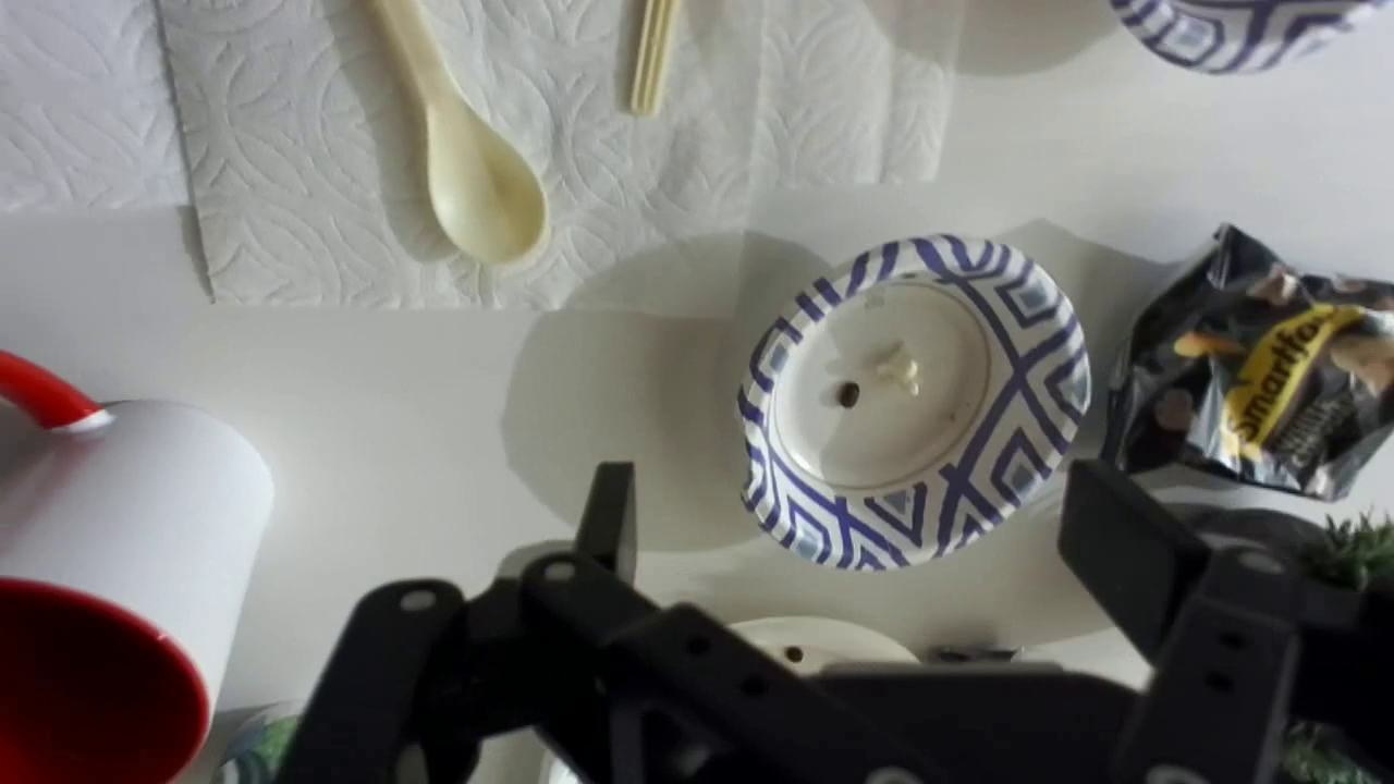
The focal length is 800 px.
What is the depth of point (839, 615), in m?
0.408
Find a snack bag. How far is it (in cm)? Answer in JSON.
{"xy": [1250, 395], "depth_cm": 36.2}
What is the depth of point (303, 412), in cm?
30.0
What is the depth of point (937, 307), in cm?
33.4
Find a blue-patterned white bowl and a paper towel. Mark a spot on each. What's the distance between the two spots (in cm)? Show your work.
Blue-patterned white bowl: at (868, 502), depth ≈ 36.2 cm
Paper towel: at (302, 132), depth ≈ 25.5 cm
Offset across the image ≈ 24.3 cm
Depth offset = 36.2 - 25.5 = 10.7 cm
Distance = sqrt(offset across the image^2 + depth offset^2) = sqrt(24.3^2 + 10.7^2) = 26.6 cm
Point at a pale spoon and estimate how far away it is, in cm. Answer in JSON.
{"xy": [481, 178], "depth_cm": 27.3}
